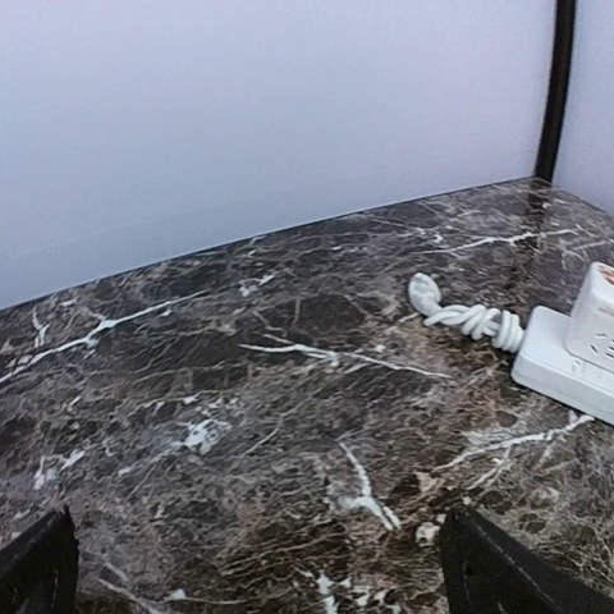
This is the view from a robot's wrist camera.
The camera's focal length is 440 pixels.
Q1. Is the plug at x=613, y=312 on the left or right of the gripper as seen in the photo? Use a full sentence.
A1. Relative to the gripper, the plug at x=613, y=312 is on the right.

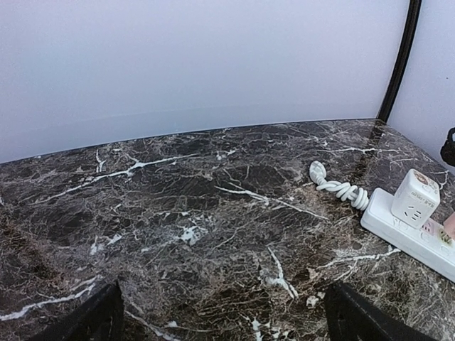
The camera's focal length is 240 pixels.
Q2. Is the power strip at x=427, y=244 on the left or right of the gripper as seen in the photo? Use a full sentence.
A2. Relative to the gripper, the power strip at x=427, y=244 is on the right.

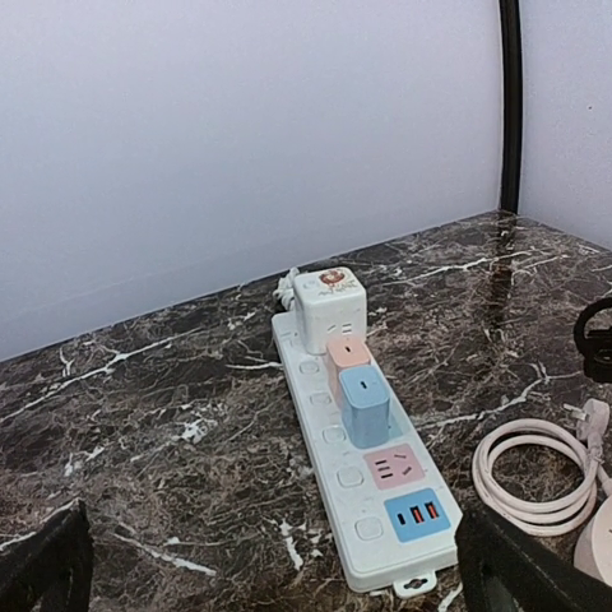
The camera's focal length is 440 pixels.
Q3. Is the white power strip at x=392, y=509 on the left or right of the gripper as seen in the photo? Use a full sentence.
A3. Relative to the gripper, the white power strip at x=392, y=509 is on the right.

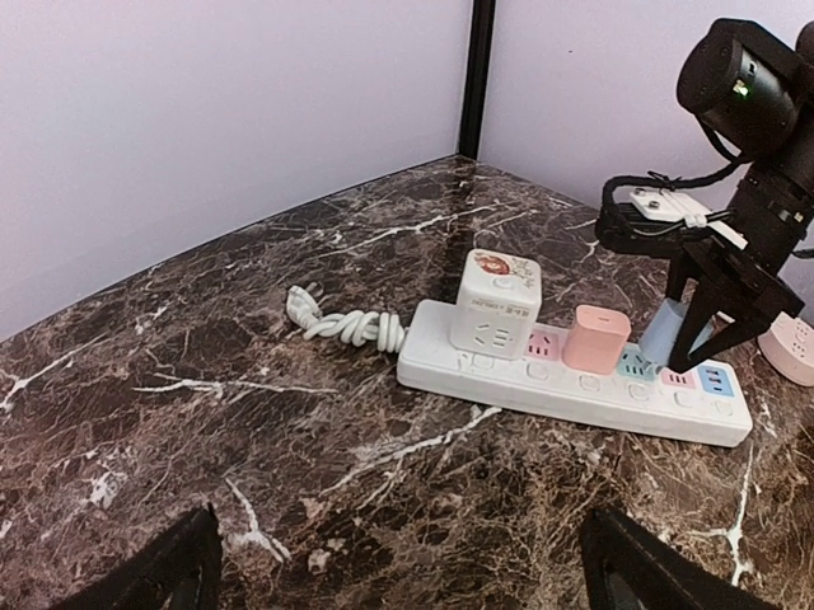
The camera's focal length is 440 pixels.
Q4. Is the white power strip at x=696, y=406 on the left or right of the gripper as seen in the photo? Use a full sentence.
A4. Relative to the gripper, the white power strip at x=696, y=406 is on the right.

